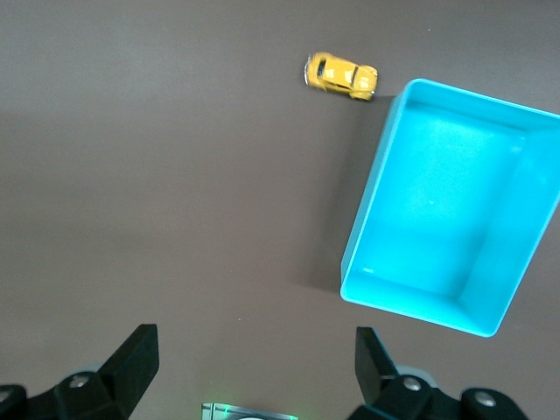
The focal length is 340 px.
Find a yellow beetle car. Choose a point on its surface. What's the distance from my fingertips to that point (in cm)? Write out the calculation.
Where the fingertips would meet: pixel (259, 334), depth ≈ 16.4 cm
Yellow beetle car: pixel (333, 73), depth ≈ 50.3 cm
Ahead = object depth - fingertip depth = 50.3 - 16.4 = 33.9 cm
Right of the fingertips ≈ 8.8 cm
Down from the fingertips ≈ -26.5 cm
Total distance = √(ahead² + right² + down²) = √(33.9² + 8.8² + (-26.5)²) = 43.9 cm
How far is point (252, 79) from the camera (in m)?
0.54
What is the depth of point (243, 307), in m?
0.63
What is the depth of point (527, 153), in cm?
50.6
